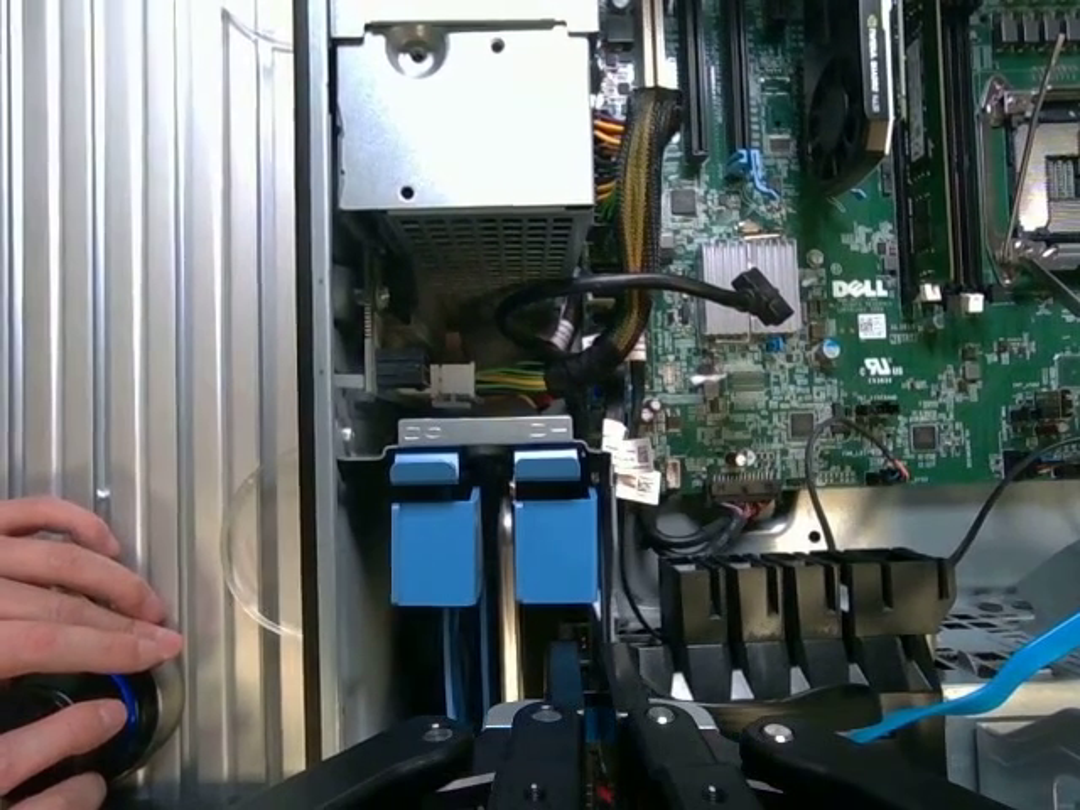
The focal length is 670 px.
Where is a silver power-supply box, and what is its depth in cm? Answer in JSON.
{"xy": [463, 97], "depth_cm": 16.5}
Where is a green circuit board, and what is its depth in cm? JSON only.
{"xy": [947, 372], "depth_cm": 31.8}
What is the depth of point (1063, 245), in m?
0.316
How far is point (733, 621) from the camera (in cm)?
23.7
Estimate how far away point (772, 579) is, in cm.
23.6
